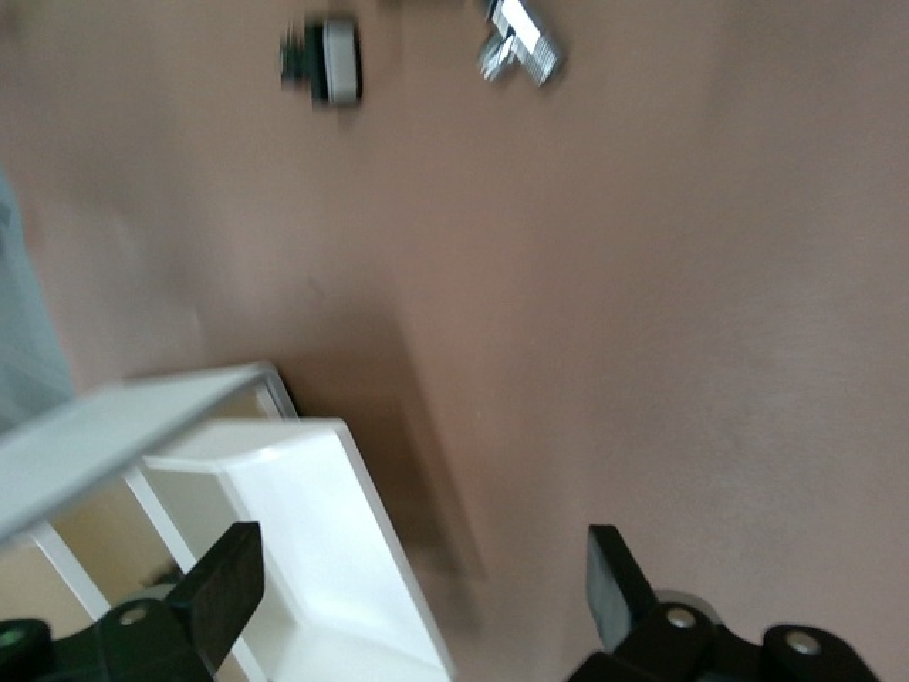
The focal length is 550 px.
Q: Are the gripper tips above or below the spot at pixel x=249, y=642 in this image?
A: Above
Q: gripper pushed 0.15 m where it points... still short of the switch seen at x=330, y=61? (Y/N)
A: Y
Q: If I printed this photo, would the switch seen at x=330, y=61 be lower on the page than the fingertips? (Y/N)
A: N
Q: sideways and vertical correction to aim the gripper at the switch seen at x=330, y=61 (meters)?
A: Left 0.070 m / up 0.224 m
